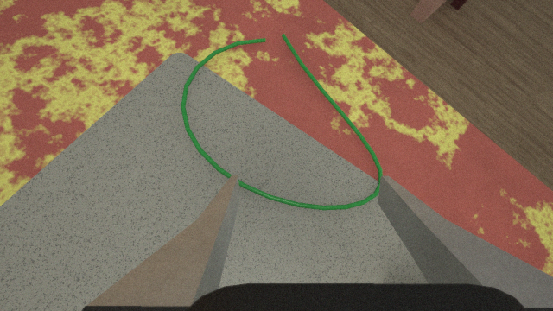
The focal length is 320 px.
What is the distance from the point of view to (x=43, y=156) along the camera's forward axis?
9.73 inches

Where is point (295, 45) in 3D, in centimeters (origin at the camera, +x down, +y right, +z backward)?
(-11.7, 2.1, -34.2)

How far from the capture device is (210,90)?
297 mm

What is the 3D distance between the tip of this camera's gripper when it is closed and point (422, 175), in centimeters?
20.1

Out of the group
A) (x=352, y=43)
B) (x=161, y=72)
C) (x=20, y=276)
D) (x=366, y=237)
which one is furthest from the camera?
(x=352, y=43)

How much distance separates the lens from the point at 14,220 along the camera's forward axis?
22.4cm

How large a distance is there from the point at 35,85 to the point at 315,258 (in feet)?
0.89

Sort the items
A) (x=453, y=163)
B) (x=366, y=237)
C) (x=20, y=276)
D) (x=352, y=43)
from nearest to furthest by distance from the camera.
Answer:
1. (x=20, y=276)
2. (x=366, y=237)
3. (x=453, y=163)
4. (x=352, y=43)

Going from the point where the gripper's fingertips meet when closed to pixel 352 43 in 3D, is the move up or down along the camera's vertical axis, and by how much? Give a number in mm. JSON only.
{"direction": "up", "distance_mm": 140}

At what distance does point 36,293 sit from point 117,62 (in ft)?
0.63

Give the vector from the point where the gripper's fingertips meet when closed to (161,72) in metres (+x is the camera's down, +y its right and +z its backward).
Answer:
(-0.091, -0.120, -0.144)

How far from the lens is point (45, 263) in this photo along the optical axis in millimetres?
218

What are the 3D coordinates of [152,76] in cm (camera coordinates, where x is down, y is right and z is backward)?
(-7.1, -11.2, -29.1)

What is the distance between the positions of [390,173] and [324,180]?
0.07m

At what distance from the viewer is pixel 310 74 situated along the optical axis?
32.2 cm

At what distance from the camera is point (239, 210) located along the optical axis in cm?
25.8

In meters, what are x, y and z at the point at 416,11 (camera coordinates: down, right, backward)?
(-0.704, 0.687, -1.577)

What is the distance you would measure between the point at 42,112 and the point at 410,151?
32.7 cm

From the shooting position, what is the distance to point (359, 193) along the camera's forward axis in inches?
11.20

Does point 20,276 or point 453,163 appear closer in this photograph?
point 20,276

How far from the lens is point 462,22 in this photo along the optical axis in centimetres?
167.4

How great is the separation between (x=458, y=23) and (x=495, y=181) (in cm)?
167.9

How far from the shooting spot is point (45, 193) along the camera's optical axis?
0.771 ft

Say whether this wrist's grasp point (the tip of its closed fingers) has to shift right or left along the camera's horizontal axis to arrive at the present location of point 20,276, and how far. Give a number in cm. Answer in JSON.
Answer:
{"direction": "left", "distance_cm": 18.4}

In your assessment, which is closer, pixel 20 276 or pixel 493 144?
pixel 20 276

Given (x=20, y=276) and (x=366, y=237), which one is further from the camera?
(x=366, y=237)

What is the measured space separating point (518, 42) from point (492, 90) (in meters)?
0.42
